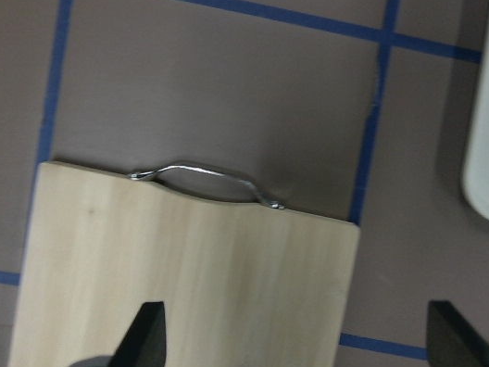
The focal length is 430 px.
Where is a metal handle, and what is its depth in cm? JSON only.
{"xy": [261, 196], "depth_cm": 32.8}
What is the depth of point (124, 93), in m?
0.325
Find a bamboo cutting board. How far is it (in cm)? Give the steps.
Pixel: (251, 278)
Endpoints: (23, 269), (341, 321)
Apparent size = √((341 − 23)² + (321 − 269)²) = 322 px
Physical size ≈ 24.1 cm
Depth = focal length × physical size ÷ apparent size = 430 × 24.1 ÷ 322 = 32.2 cm
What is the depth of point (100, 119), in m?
0.326
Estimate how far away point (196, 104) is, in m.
0.327
